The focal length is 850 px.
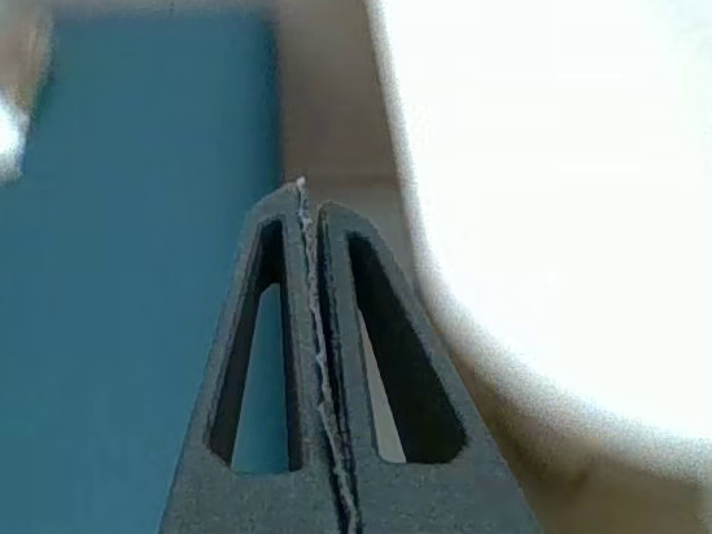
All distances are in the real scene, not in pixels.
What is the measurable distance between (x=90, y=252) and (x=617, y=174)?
1.835 ft

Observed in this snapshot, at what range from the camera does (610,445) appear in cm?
42.2

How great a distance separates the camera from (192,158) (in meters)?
1.041

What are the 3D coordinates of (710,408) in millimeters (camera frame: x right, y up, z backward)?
(167, -68, -436)

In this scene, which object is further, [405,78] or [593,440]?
[405,78]

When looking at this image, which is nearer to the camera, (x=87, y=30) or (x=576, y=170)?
(x=576, y=170)

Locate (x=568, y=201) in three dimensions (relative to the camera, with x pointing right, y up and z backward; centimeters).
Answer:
(13.0, 4.1, -55.6)

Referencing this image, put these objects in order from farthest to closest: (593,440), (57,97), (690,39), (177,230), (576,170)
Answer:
(57,97) → (177,230) → (690,39) → (576,170) → (593,440)

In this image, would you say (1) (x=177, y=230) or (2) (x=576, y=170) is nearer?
(2) (x=576, y=170)

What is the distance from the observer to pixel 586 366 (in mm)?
450

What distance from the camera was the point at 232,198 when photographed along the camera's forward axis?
3.218ft

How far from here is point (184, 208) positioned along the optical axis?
0.963 m

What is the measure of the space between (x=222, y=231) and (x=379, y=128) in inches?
31.93

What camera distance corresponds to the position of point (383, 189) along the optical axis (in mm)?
1811

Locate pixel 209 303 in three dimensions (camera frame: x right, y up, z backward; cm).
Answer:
(-15.2, -3.8, -85.2)

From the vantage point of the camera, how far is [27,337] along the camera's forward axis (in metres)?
0.795

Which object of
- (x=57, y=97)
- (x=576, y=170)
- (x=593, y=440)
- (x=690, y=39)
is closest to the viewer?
(x=593, y=440)

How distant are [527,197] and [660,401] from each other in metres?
0.166

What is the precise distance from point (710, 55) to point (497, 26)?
0.540ft

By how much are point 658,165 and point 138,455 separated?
1.511 feet

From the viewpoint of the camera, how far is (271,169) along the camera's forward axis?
1051 mm

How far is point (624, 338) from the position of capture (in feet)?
1.534

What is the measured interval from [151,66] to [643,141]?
80.7 cm
